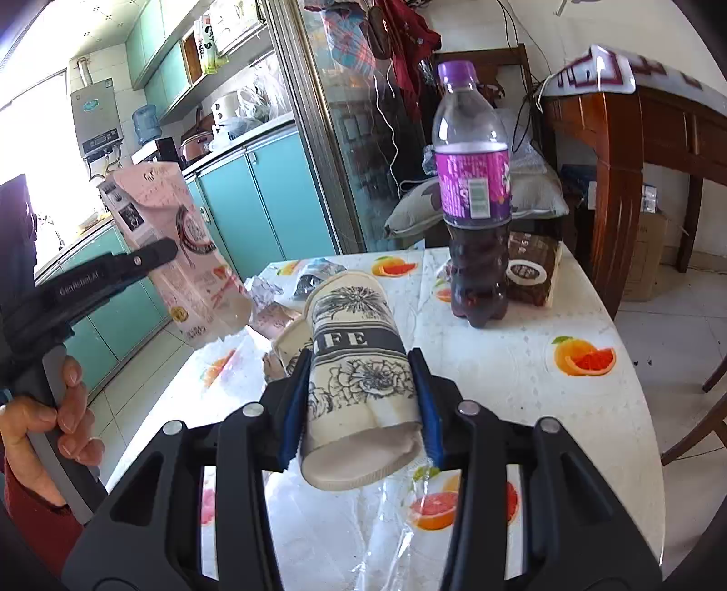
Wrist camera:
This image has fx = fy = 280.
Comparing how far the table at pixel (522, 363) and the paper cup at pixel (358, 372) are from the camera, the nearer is the paper cup.
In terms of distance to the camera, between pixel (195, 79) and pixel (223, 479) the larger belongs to pixel (195, 79).
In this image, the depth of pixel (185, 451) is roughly 0.056 metres.
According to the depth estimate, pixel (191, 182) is 1.150 metres from the camera.
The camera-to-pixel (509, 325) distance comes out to 0.262 metres.
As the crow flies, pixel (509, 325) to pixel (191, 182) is 1.459 metres.
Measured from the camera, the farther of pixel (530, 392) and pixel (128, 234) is pixel (530, 392).
